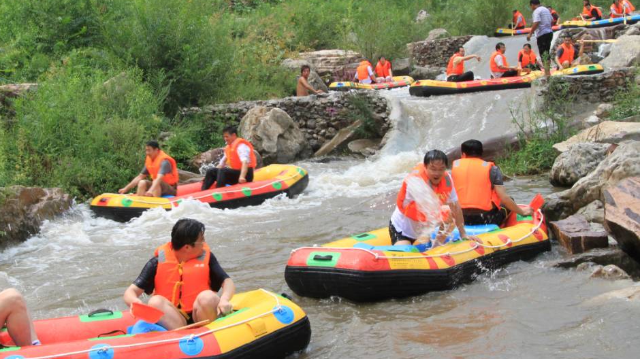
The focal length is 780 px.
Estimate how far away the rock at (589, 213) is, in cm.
855.5
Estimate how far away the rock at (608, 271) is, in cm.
692.6
